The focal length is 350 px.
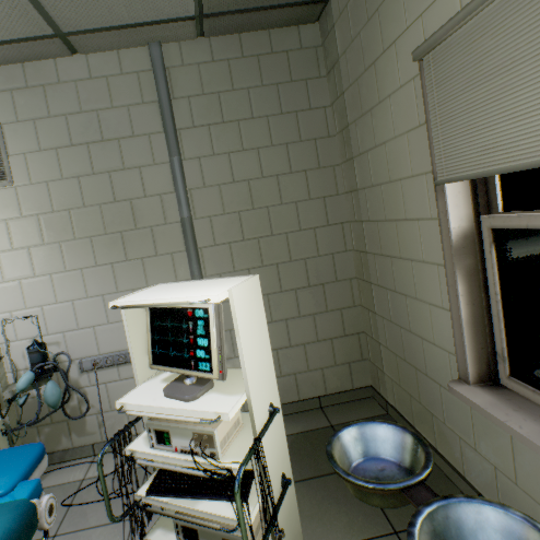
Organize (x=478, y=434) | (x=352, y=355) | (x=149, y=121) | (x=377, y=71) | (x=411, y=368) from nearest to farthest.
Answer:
(x=478, y=434) < (x=377, y=71) < (x=411, y=368) < (x=149, y=121) < (x=352, y=355)

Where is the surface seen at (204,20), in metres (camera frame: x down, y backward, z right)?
(-1.87, -2.47, -0.49)

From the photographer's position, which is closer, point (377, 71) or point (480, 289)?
point (480, 289)

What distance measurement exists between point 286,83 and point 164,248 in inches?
68.2

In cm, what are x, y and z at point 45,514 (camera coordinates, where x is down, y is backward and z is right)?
(94, -135, -88)

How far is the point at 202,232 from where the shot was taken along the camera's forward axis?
2.92m

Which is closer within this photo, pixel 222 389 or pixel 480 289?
pixel 222 389

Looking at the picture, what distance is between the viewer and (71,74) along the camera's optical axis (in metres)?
2.58

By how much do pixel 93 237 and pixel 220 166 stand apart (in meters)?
1.21

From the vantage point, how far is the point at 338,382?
329 centimetres

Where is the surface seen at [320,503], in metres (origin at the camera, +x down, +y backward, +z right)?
(1.41, -2.26, 0.29)

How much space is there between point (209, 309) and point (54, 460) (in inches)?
105

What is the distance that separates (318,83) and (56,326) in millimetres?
3010

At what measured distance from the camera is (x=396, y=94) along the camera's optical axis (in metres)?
2.03

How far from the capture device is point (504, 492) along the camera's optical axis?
189 cm

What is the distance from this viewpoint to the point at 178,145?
2747 mm

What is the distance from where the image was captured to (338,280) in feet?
10.4

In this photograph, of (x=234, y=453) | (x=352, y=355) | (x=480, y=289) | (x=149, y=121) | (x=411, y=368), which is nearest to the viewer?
(x=234, y=453)

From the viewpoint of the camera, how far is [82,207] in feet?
8.93

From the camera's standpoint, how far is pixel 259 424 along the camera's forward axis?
1.48 meters

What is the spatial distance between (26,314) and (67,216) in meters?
0.88

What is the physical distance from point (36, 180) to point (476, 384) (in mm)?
3289

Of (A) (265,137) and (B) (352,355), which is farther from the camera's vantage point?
(B) (352,355)
